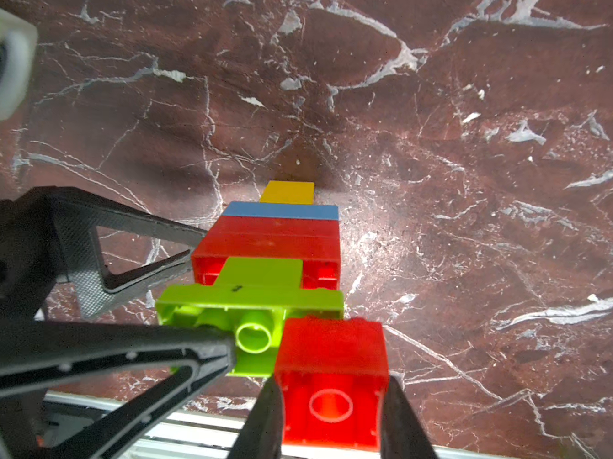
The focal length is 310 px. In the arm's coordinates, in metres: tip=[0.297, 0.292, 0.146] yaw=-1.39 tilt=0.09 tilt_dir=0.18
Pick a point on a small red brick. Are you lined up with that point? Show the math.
Small red brick: pixel (333, 349)
Going straight down, the gripper lands at: (331, 390)
Gap right in the picture ≈ 0.000 m
Gap up in the picture ≈ 0.013 m
Picture right, in the arm's axes = (cos(yaw), sin(yaw)) = (cos(-1.39), sin(-1.39)) = (0.180, -0.984)
Picture up, in the arm's axes = (-sin(yaw), cos(yaw)) = (0.984, 0.180)
Move = gap right * picture right + gap up * picture up = 0.000 * (0.180, -0.984) + 0.013 * (0.984, 0.180) = (0.013, 0.002) m
Goal = tip + move = (0.297, 0.292) + (0.013, 0.002) = (0.310, 0.294) m
Length of the move = sqrt(0.013^2 + 0.002^2) = 0.013 m
Lined up (within 0.02 m)? 0.013 < 0.02, so yes
